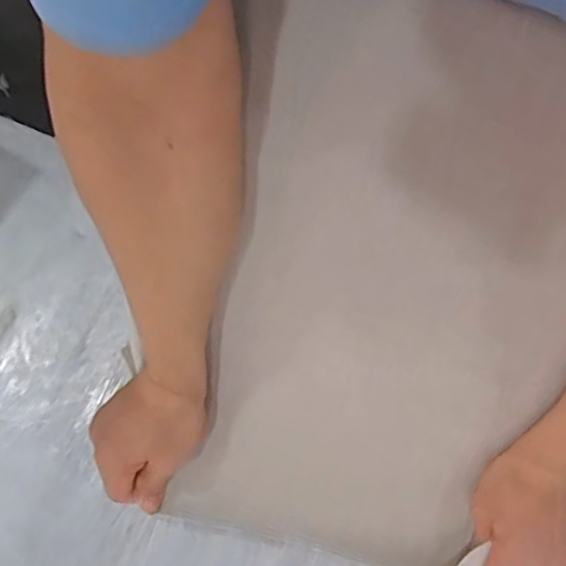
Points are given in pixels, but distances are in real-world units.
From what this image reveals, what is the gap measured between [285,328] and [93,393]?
0.24 meters

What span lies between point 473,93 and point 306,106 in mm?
103

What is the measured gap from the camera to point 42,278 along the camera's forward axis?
0.65 meters

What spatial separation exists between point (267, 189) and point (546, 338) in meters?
0.23

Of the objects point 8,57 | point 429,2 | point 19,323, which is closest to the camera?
point 429,2

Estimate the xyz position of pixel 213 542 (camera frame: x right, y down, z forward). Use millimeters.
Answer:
(-63, 241, 541)

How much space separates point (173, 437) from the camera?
1.614ft

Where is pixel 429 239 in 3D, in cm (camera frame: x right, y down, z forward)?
(10.3, -3.0, 39.5)

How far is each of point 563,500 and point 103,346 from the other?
1.507ft

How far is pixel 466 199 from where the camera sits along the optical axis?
372 mm

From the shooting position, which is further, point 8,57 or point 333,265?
point 8,57

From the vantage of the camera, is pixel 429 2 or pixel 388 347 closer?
pixel 429 2

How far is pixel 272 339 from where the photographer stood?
48.1 centimetres

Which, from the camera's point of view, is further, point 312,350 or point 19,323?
point 19,323

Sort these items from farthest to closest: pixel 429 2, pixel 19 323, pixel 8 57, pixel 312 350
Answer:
pixel 8 57 > pixel 19 323 > pixel 312 350 > pixel 429 2

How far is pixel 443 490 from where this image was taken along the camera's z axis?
0.48 m

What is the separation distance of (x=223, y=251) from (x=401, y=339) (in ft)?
0.49

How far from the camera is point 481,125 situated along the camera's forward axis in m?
0.35

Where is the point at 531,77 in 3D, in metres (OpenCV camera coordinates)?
(0.144, -0.119, 0.327)

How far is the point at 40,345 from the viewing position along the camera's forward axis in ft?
2.04

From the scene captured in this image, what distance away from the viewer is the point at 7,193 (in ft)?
2.32

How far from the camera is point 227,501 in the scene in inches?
20.40

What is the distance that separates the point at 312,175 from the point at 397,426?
0.22 m
